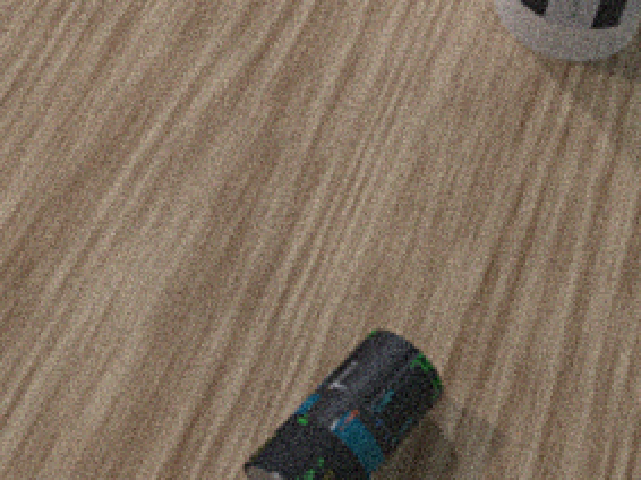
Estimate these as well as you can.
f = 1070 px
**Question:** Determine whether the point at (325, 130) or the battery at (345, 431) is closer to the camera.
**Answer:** the battery at (345, 431)

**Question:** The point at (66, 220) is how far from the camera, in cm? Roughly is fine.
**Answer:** 32cm

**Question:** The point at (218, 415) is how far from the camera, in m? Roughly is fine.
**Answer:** 0.29m

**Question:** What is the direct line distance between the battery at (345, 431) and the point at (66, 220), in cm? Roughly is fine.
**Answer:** 11cm

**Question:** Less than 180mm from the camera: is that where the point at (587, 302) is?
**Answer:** no

